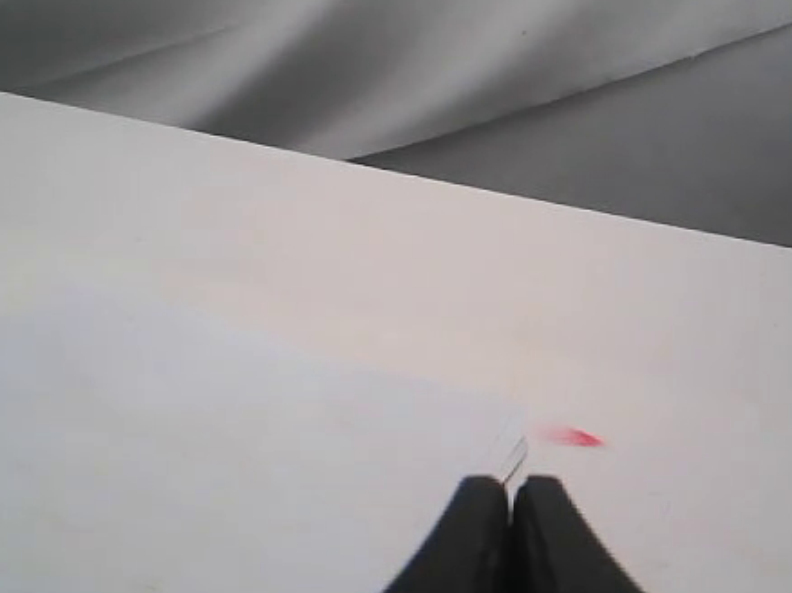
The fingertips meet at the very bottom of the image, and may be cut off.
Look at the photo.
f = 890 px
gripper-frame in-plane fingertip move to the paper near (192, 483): left by 146 millimeters; down by 144 millimeters
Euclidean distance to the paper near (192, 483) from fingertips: 350 millimeters
